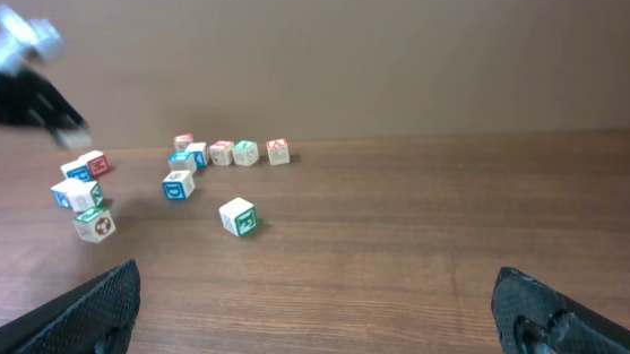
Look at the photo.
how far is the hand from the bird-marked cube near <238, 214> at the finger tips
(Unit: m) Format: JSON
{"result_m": 0.336}
